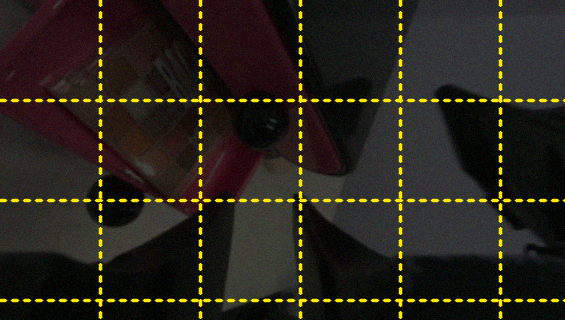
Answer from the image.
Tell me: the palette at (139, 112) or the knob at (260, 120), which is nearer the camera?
the knob
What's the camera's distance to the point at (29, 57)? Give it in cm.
about 13.5 cm
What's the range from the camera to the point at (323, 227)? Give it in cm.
about 9.7 cm
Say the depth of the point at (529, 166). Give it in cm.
about 17.0 cm
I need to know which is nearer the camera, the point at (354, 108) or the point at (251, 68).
the point at (251, 68)
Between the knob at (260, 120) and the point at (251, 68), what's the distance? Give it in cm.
about 2.5 cm
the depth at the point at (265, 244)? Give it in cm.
about 51.2 cm
